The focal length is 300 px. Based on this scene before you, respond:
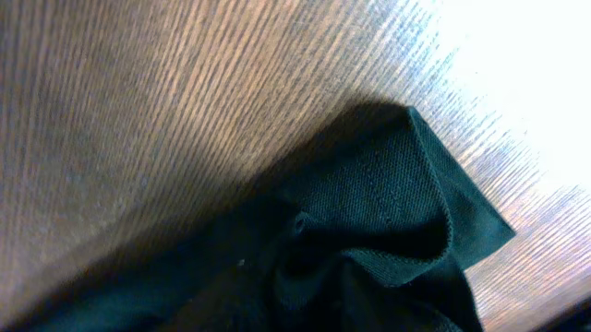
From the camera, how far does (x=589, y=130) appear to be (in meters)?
0.12

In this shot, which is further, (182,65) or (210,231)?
(210,231)

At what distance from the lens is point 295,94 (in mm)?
109

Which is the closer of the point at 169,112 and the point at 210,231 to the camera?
the point at 169,112

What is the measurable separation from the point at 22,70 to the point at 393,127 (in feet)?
0.43

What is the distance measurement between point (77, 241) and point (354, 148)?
14.2cm

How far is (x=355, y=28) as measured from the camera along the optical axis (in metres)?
0.10

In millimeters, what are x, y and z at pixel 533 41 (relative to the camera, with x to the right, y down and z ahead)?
(80, -41, 99)

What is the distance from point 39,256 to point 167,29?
0.458ft

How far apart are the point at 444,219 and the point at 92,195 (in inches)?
5.65

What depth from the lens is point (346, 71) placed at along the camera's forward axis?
105 mm

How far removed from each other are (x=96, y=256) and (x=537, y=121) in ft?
0.68

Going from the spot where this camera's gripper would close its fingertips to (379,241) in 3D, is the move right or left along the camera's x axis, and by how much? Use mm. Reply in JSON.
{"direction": "right", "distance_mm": 30}

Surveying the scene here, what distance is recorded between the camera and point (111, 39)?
0.10 metres

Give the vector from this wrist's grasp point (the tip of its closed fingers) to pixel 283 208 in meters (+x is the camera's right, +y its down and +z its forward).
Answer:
(-0.004, -0.018, 0.019)

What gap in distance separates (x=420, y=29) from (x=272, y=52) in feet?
0.16

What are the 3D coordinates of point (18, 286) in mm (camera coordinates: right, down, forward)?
(-152, 67, 165)

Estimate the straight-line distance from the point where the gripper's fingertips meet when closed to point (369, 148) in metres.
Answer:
0.05

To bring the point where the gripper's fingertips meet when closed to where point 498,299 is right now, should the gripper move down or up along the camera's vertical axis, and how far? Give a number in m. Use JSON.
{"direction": "down", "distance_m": 0.041}

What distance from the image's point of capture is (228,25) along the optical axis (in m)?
0.10

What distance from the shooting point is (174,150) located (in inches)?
4.77

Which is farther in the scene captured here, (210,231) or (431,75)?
(210,231)

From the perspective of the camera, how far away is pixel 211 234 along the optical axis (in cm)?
13.7

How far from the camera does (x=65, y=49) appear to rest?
0.10 metres

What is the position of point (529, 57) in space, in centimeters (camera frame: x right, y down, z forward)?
(8.1, -3.7, 10.2)
